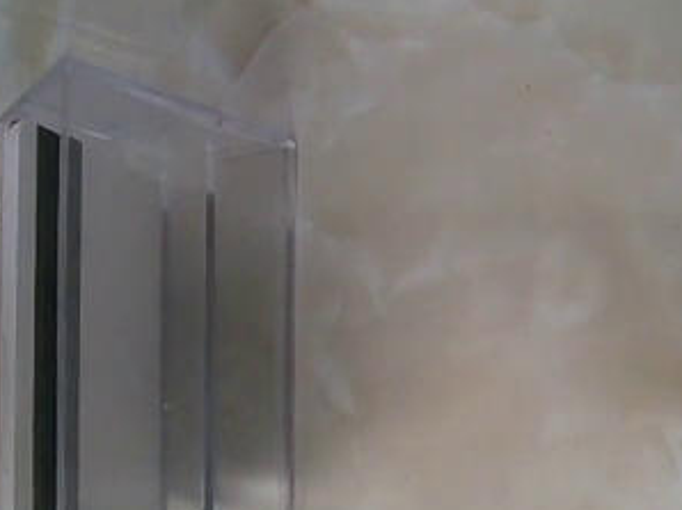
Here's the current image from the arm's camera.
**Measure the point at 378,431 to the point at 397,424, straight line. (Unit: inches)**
0.2 inches

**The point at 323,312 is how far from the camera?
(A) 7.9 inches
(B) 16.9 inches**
(A) 7.9 inches

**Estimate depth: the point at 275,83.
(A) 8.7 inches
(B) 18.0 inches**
(A) 8.7 inches

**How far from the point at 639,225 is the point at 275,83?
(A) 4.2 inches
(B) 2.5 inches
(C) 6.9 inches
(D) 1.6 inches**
(A) 4.2 inches

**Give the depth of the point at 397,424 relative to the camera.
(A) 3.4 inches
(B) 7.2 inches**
(B) 7.2 inches

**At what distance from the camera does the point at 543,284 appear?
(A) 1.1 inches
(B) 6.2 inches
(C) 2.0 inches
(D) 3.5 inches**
(B) 6.2 inches

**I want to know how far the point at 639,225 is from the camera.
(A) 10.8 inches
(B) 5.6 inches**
(B) 5.6 inches

